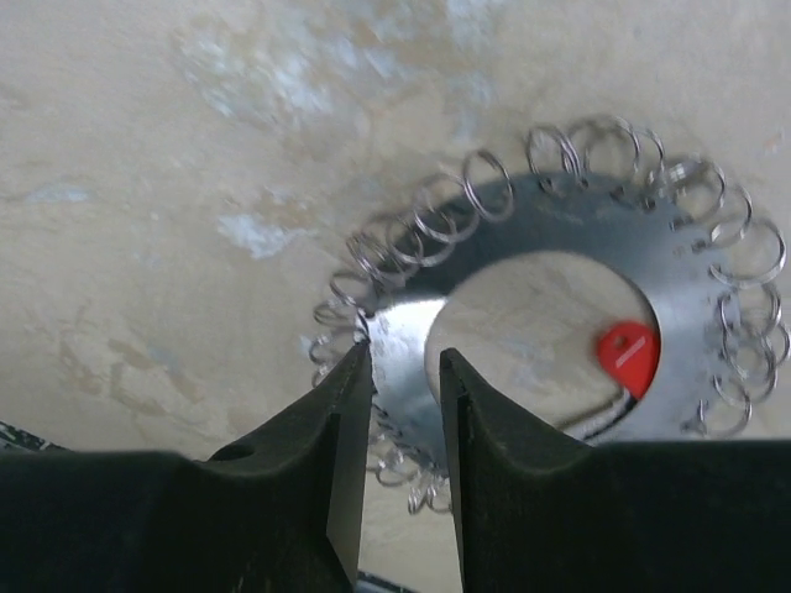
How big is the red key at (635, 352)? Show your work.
Actual size ≈ 2.2 cm
Opposite edges: (613, 376), (654, 332)
Apparent size = √((654 − 613)² + (376 − 332)²) = 60 px
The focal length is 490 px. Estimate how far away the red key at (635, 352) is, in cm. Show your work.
Distance from the camera = focal length × actual size / apparent size = 490 × 2.2 / 60 = 18.0 cm
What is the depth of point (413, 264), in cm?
17.3
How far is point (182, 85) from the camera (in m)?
0.149
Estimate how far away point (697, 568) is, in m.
0.029
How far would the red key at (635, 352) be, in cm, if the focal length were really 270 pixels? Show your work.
Distance from the camera = focal length × actual size / apparent size = 270 × 2.2 / 60 = 9.9 cm
